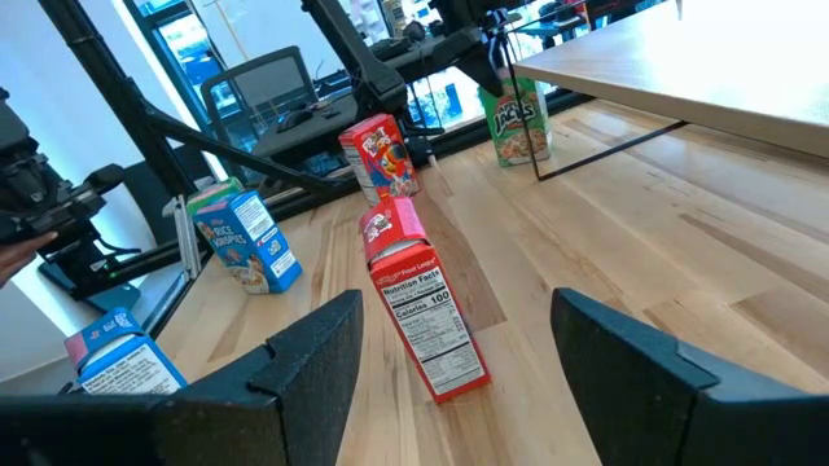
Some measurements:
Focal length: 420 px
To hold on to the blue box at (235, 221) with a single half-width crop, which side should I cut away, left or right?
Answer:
right
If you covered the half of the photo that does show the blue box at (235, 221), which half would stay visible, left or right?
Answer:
right
